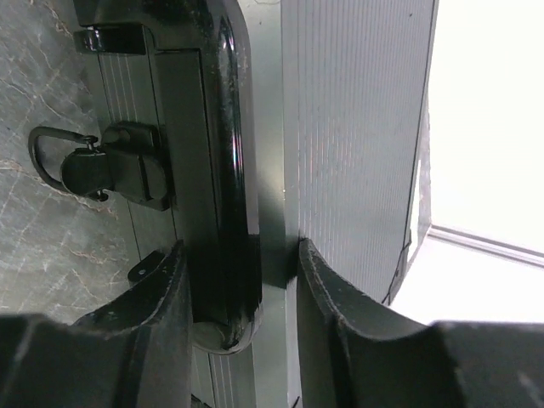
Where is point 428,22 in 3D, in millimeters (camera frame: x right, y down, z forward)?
(104, -121, 250)

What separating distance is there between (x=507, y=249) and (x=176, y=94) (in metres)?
0.781

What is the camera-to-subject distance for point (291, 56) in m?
0.128

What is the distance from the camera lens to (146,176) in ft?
0.417

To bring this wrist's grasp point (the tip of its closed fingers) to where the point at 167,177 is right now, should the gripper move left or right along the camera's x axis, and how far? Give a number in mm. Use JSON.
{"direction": "left", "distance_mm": 25}

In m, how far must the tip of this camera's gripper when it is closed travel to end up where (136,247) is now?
0.053

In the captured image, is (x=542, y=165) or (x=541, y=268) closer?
(x=542, y=165)

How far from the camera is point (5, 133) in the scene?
151mm

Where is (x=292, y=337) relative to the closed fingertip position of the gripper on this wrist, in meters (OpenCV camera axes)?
(0.019, 0.038, 0.003)

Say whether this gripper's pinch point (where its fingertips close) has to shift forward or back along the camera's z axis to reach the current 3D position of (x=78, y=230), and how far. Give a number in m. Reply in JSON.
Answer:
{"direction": "forward", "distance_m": 0.038}

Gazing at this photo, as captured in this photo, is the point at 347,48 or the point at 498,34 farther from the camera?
the point at 498,34

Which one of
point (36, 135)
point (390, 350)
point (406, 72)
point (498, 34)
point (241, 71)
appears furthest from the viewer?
point (498, 34)

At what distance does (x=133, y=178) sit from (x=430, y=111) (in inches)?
23.12

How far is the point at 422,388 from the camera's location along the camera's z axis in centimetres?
4.2

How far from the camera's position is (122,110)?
133mm

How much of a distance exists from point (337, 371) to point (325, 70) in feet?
0.408

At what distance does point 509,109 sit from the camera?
542 mm

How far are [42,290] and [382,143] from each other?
20.6cm

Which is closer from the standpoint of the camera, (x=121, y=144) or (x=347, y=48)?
(x=121, y=144)

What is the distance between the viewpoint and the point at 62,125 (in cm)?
16.9

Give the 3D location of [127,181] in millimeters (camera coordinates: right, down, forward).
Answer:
(-54, -8, 134)

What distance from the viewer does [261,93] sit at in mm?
117

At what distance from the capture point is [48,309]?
183mm

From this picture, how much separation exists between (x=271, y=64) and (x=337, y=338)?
0.087 m

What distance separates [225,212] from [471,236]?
0.767 m

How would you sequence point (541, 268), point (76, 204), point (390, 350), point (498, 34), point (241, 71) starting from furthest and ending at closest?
point (541, 268) > point (498, 34) > point (76, 204) > point (241, 71) > point (390, 350)

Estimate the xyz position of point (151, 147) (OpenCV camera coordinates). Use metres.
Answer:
(-0.041, -0.019, 0.123)
